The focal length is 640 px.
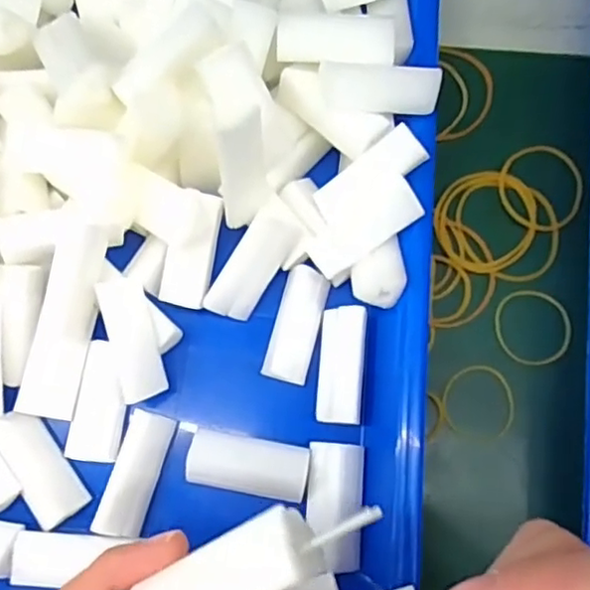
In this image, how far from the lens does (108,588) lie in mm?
166

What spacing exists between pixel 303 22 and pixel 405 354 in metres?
0.131

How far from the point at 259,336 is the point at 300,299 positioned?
0.023 meters

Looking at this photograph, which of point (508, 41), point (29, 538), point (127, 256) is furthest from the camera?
point (508, 41)

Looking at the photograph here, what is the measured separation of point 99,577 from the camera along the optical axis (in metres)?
0.168

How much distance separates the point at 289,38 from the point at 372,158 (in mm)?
56

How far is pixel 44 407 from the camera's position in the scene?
244mm

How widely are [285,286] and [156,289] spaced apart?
0.172ft

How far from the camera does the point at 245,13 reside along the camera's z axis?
0.785ft

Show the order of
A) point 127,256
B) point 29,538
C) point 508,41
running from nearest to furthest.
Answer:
point 29,538 < point 127,256 < point 508,41

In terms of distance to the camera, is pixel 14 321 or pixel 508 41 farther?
pixel 508 41

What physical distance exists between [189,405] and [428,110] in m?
0.152

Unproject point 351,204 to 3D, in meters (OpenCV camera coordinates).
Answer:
(0.022, -0.035, 0.245)

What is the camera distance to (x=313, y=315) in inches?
10.22

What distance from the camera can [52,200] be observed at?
0.852 ft

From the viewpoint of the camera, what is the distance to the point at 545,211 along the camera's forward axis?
0.286m

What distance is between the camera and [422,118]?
257mm

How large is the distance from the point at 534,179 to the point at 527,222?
0.086ft

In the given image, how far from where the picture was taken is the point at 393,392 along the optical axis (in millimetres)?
240

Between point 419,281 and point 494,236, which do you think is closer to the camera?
point 419,281

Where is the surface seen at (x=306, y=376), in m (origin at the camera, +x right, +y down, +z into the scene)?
(0.005, 0.033, 0.259)

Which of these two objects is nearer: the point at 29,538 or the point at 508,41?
the point at 29,538

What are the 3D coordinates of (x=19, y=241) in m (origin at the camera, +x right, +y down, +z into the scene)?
(-0.106, -0.020, 0.242)
